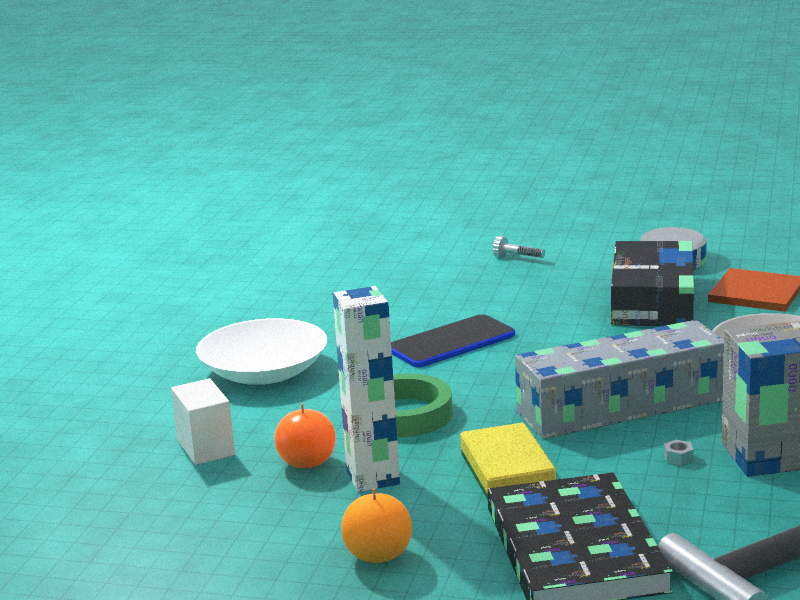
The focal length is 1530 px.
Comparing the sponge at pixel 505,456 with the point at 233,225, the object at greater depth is the point at 233,225.
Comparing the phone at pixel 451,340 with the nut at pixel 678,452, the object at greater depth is the phone.
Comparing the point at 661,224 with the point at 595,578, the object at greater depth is the point at 661,224.
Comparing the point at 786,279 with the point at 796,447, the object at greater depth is the point at 786,279.
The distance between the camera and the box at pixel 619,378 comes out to 1.5 m.
